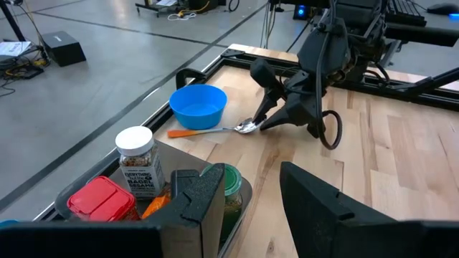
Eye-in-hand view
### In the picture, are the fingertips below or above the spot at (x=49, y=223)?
above

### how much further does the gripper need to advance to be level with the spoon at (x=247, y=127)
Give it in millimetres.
352 mm

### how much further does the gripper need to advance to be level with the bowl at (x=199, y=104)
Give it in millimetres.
421 mm

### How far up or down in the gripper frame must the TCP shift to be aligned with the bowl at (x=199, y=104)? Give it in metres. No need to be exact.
0.07 m down

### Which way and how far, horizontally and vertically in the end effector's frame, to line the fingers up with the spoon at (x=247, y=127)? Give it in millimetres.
21 mm right / 100 mm down

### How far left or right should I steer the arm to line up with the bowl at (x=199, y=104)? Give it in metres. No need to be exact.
0.09 m left

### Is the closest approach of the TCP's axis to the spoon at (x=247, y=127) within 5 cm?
no

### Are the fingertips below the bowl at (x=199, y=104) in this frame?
yes

